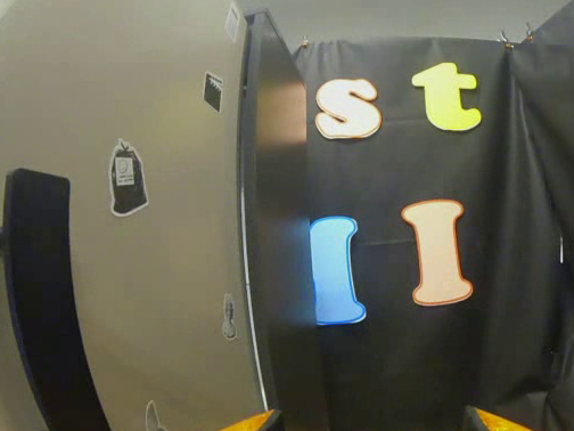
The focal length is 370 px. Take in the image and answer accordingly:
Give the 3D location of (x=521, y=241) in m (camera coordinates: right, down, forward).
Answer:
(0.576, 0.059, 0.759)

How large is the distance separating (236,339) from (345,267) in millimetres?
526

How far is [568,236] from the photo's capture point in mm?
645

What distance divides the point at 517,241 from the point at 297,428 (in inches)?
28.36

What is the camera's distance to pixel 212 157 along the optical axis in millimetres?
329

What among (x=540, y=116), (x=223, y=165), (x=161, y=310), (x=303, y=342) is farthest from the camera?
(x=540, y=116)

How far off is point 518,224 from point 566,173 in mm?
199

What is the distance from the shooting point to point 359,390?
814mm

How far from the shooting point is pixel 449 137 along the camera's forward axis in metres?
0.863

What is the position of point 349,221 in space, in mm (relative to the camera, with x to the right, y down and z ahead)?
(145, 16, 840)

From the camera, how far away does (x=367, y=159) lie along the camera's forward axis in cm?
89.1

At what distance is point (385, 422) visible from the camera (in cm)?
79.1

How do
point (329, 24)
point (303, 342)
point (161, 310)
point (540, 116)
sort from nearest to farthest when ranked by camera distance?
point (161, 310) < point (303, 342) < point (540, 116) < point (329, 24)

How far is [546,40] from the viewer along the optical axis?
2.172 ft

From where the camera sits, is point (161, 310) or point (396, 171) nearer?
point (161, 310)

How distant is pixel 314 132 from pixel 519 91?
23.57 inches

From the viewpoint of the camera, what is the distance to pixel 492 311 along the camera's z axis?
30.27 inches

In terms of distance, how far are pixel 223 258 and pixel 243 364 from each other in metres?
0.120

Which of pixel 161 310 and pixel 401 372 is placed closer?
pixel 161 310

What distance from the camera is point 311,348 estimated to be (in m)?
0.561

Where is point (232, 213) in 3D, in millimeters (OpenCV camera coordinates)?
(-55, -3, 365)

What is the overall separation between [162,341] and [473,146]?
0.897m

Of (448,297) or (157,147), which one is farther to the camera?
(448,297)
